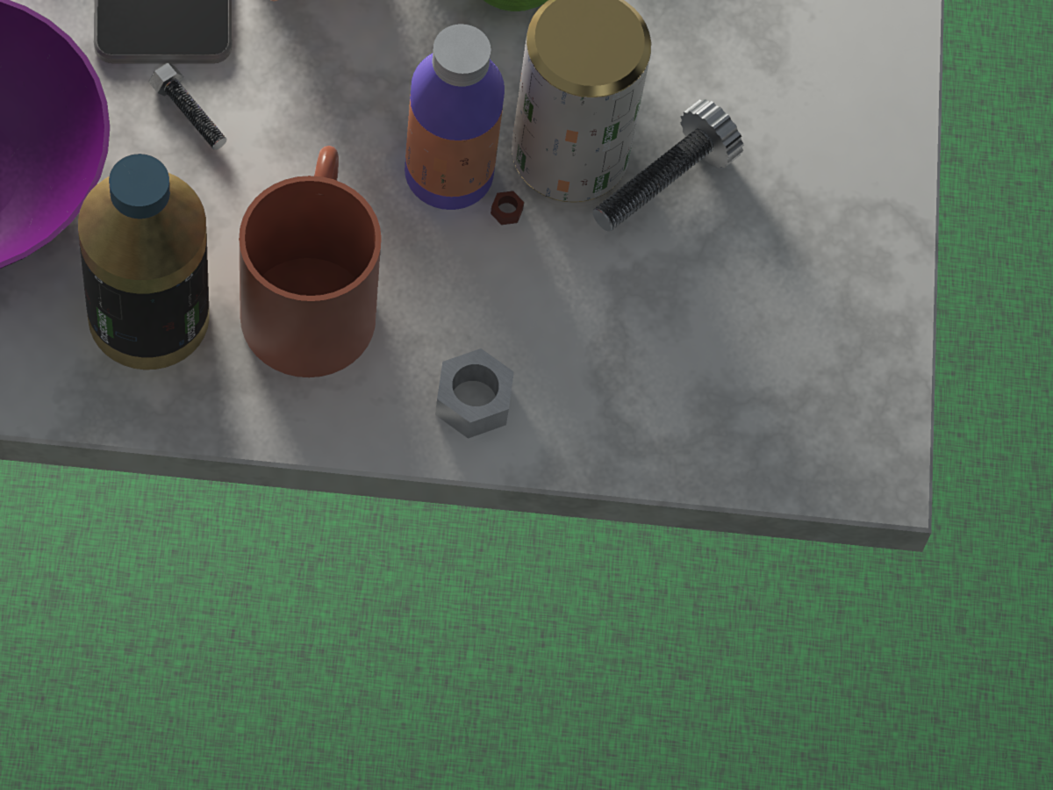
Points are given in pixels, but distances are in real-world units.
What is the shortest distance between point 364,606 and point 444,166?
912mm

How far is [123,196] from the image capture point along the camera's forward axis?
1.605 meters

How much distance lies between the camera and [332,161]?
5.593ft

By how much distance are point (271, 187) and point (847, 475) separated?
34.4cm

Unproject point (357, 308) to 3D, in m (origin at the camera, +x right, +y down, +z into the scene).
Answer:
(-0.088, -0.045, 1.684)

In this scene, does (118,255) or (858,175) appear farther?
(858,175)

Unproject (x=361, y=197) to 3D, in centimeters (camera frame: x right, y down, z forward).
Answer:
(-8.6, -10.3, 168.2)

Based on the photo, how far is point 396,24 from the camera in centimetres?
183.5

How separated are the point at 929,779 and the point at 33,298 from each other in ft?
3.538

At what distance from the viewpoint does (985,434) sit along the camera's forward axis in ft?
8.889

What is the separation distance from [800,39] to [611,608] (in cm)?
85.9

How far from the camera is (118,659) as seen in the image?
2.567 m

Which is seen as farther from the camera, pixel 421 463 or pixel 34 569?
pixel 34 569

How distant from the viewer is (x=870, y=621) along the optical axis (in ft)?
8.623

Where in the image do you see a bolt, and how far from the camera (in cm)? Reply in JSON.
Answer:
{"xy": [698, 145], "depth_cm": 178.5}

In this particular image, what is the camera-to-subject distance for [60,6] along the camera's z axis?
1823mm

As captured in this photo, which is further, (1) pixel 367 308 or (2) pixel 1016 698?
(2) pixel 1016 698

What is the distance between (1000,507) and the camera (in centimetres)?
268.1
